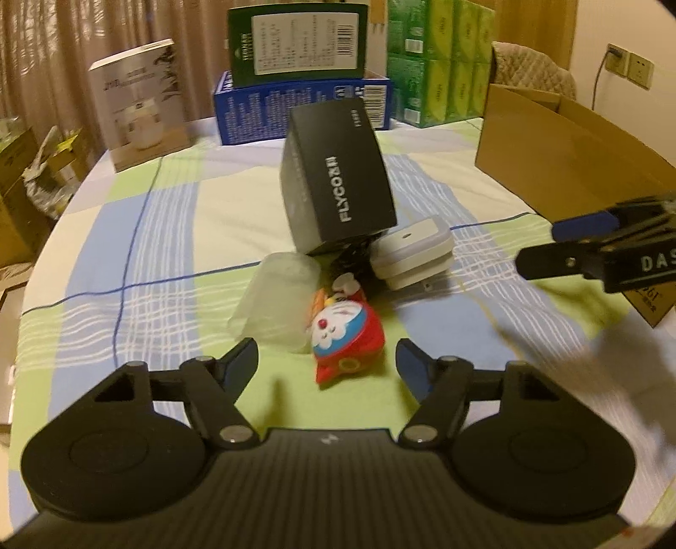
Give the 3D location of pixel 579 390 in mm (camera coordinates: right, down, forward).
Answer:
(191, 94, 170)

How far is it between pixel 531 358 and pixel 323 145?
0.688 feet

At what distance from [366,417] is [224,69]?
145.6cm

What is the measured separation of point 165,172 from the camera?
39.4 centimetres

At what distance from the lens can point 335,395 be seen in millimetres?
185

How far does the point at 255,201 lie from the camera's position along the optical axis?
1.100ft

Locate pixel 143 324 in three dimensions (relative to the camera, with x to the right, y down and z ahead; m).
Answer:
(-0.149, 0.045, 0.218)

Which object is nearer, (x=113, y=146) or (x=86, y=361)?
(x=86, y=361)

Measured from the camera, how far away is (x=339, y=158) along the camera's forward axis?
160mm

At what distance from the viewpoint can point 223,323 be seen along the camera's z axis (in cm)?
22.4

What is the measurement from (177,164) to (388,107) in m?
0.344

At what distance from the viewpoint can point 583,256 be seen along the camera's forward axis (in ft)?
0.389

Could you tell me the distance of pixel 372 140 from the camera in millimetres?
163

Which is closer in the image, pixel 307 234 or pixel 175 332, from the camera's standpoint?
pixel 307 234

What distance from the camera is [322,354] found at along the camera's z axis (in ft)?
0.579

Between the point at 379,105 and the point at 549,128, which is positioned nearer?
the point at 549,128

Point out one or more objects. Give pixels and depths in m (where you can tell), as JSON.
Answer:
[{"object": "green box", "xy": [298, 37], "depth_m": 0.357}, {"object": "blue box", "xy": [257, 112], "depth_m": 0.423}, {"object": "clear plastic cup", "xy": [277, 305]}, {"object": "white charger", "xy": [411, 256], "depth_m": 0.217}, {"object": "black FLYCO box", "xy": [338, 178], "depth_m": 0.160}]

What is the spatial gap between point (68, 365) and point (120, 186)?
0.290 metres
